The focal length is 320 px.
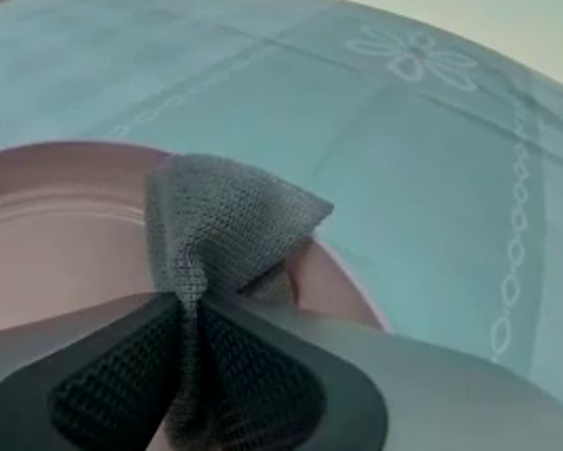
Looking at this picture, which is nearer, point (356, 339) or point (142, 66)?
point (356, 339)

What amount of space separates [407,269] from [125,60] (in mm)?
290

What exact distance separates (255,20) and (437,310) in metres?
0.366

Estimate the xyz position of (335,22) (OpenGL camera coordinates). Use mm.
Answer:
(84, 258, -374)

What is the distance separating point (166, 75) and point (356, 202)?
192mm

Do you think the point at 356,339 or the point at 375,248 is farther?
the point at 375,248

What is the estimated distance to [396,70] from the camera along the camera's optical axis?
302mm

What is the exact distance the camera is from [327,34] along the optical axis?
33.9cm

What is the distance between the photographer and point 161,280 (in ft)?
0.368

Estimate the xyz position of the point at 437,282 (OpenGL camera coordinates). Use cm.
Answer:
(7.8, -3.0, -16.7)

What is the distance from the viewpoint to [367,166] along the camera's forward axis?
21.0 cm

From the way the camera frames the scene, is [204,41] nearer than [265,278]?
No

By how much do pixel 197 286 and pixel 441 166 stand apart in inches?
7.36

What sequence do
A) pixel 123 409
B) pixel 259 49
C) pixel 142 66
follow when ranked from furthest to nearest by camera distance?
pixel 259 49 > pixel 142 66 > pixel 123 409

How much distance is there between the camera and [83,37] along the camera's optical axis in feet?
0.914

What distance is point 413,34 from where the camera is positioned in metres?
0.377

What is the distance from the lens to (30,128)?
181 millimetres

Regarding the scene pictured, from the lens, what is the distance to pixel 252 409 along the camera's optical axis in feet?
0.307

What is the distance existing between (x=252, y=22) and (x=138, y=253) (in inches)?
13.17

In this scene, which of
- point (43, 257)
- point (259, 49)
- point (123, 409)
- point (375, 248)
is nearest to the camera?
point (123, 409)

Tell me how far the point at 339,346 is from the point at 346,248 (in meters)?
0.090

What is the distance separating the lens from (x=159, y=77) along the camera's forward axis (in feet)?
0.792

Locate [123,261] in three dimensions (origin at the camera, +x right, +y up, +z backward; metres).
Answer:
(-0.070, -0.019, -0.136)
